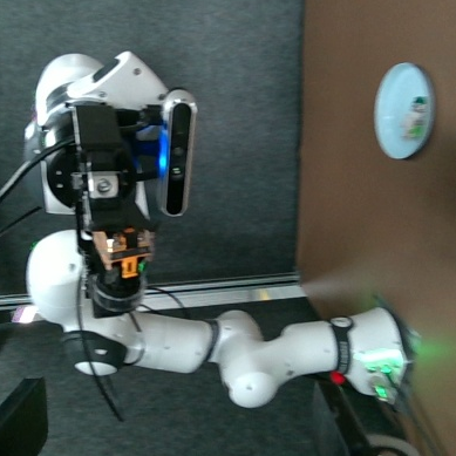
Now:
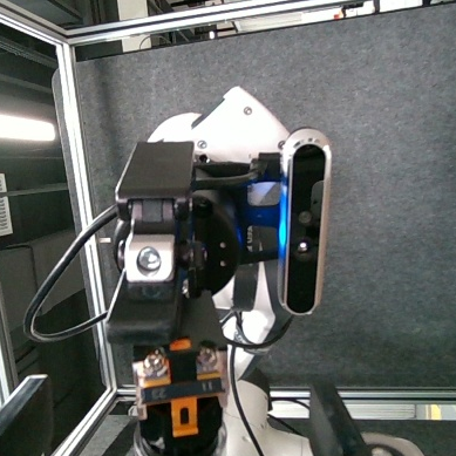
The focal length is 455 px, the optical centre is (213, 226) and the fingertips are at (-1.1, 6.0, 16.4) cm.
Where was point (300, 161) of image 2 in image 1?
[176, 113]
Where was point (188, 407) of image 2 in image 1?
[131, 262]
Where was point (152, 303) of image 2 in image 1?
[110, 209]
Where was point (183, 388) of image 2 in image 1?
[131, 251]
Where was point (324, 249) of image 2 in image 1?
[189, 171]
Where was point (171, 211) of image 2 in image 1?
[112, 156]
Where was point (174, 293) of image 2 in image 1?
[118, 203]
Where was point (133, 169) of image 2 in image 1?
[81, 128]
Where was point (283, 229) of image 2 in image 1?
[163, 159]
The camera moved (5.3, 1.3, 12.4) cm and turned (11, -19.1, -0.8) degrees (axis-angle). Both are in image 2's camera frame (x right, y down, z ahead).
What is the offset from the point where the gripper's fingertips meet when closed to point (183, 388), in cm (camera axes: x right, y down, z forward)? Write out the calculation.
In image 1: (131, 251)
Lens distortion: small
Without the rotation = (131, 251) rotated by (-11, 19.1, 0.8) degrees = (283, 341)
Disparity in x = 283 - 183 = 100 px
Pixels from centre = 283 - 213 = 70 px
Depth = (focal length * move right - pixels from centre * move ahead) / disparity = (455 * 5.3 - 70 * 12.4) / 100 = (2411.5 - 868) / 100 = 1543.5 / 100 = 15.4 cm
Right of the camera = (x - centre x) * depth / focal length = (183 - 213) * 15.4 / 455 = -1.0 cm
Down from the camera = (y - centre y) * depth / focal length = (388 - 226) * 15.4 / 455 = 5.5 cm
Offset = (right, down, depth) - fingertips = (-1.0, 5.5, 15.4) - (-1.1, 6.0, 16.4) = (0.1, -0.5, -1.0) cm
If I closed now, would that point be between the fingertips? yes
